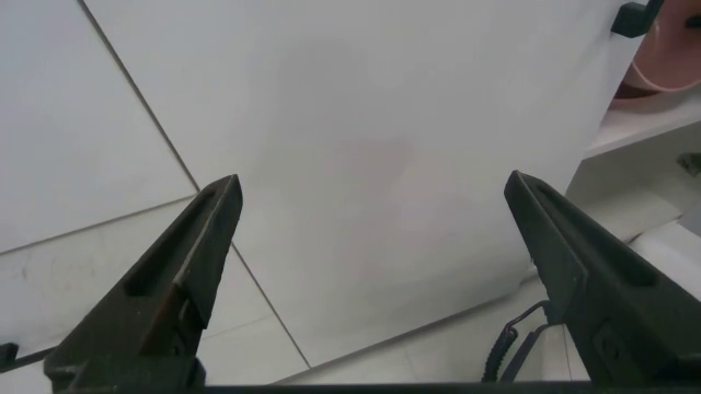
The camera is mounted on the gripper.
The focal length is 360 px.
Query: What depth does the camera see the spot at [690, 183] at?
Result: 646 mm
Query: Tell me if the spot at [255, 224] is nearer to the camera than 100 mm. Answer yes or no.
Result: no
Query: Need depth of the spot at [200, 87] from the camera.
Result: 203 mm
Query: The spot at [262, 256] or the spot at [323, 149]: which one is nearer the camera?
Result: the spot at [323, 149]
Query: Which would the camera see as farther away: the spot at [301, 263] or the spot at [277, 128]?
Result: the spot at [301, 263]
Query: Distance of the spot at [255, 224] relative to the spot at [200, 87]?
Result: 128 mm
